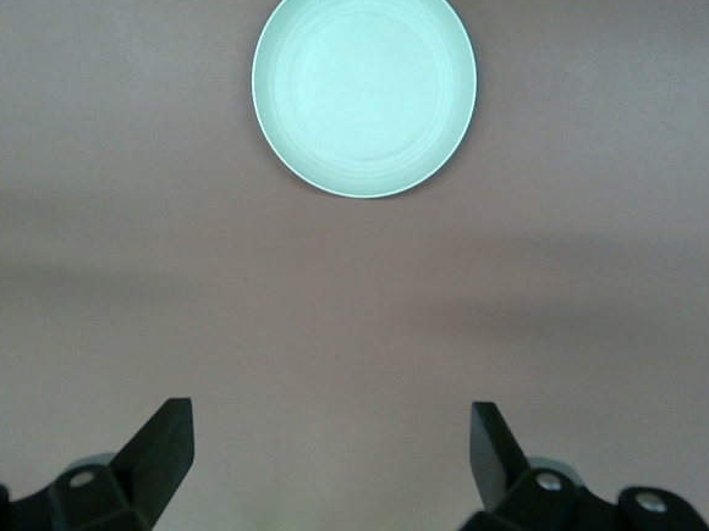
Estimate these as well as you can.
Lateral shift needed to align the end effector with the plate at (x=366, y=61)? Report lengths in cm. 1.3cm to the right
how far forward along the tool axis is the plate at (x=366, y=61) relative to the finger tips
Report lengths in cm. 34.9cm
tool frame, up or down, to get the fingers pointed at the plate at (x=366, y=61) up
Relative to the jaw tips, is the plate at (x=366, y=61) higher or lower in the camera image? higher
